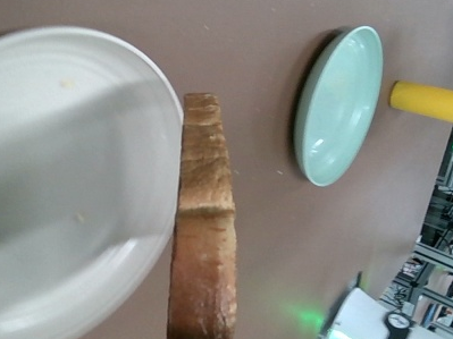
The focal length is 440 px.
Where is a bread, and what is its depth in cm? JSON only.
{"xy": [201, 263], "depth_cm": 12.4}
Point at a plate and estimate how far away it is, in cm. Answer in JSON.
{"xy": [9, 197], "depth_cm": 24.9}
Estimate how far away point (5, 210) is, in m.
0.249
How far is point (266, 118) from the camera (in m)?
0.452
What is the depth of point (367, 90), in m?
0.598
